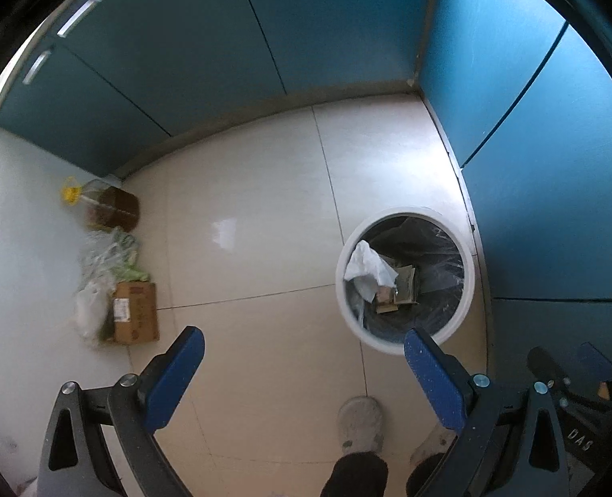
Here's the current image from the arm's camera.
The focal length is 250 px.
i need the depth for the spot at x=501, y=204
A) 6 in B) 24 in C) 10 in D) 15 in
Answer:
D
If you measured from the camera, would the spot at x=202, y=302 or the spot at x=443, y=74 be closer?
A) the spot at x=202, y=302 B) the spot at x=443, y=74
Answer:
B
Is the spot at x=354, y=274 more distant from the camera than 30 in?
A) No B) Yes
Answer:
A
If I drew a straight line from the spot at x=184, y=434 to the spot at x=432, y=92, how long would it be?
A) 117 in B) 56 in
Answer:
B
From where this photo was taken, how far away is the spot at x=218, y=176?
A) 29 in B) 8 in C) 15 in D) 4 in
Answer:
A
